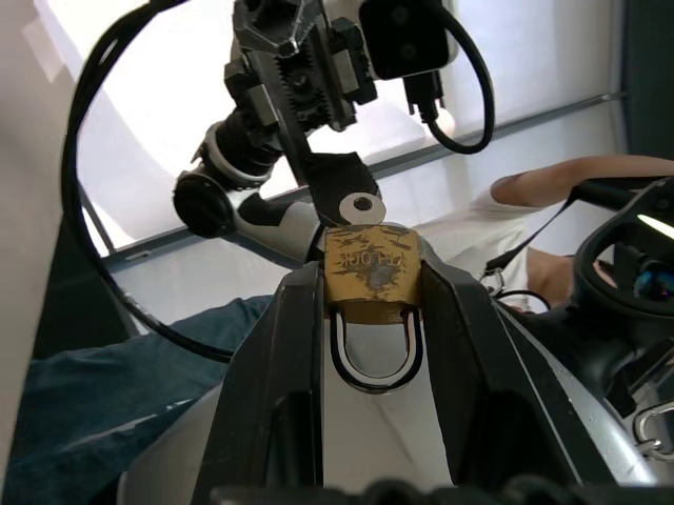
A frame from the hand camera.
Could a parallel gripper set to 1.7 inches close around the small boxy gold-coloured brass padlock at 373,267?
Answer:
Yes.
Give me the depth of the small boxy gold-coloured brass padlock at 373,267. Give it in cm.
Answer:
10.0
